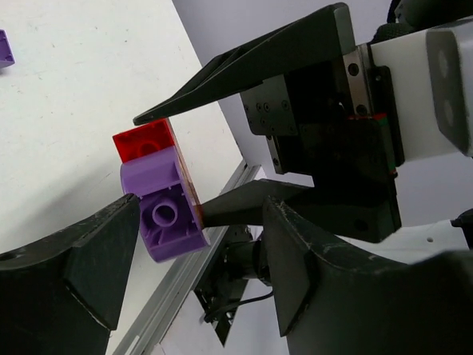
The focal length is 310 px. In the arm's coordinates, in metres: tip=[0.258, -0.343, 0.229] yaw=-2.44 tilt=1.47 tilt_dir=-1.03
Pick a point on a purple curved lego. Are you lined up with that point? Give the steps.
Purple curved lego: pixel (162, 215)
Going straight down, the gripper lands at: (154, 212)
Gap right in the picture ≈ 0.008 m
Gap up in the picture ≈ 0.001 m
Picture right, in the arm's axes = (cos(yaw), sin(yaw)) = (cos(-2.44), sin(-2.44)) = (-0.764, -0.645)
Picture up, in the arm's axes = (-sin(yaw), cos(yaw)) = (0.645, -0.764)
Move = gap right * picture right + gap up * picture up = 0.008 * (-0.764, -0.645) + 0.001 * (0.645, -0.764) = (-0.005, -0.006) m
Goal = tip + move = (0.258, -0.343) + (-0.005, -0.006) = (0.253, -0.349) m
Distance to move = sqrt((-0.005)^2 + (-0.006)^2) = 0.008 m
Lined up (within 0.02 m)? 0.008 < 0.02, so yes
